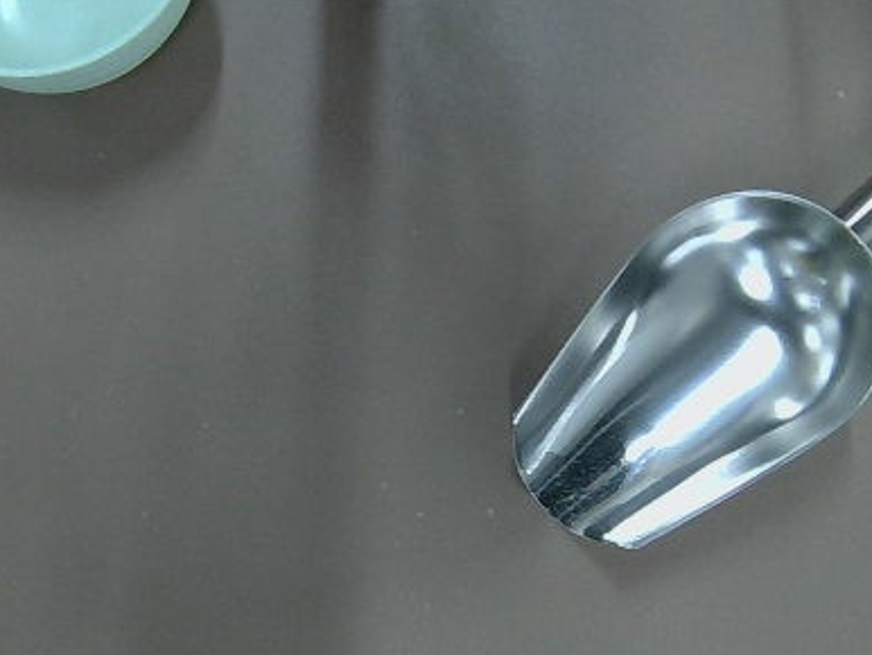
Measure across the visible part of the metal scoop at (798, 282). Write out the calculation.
Actual size ≈ 8.7 cm
Edge pixels: (742, 192), (869, 396)
Apparent size = √((869 - 742)² + (396 - 192)²) = 240 px
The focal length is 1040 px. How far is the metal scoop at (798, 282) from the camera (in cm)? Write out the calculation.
Distance from the camera = focal length · actual size / apparent size = 1040 · 8.7 / 240 = 37.7 cm
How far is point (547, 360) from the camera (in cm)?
42.5
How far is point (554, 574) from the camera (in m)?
0.414
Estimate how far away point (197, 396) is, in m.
0.433
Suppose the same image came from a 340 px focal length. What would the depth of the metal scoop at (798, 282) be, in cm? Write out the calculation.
Distance from the camera = focal length · actual size / apparent size = 340 · 8.7 / 240 = 12.3 cm
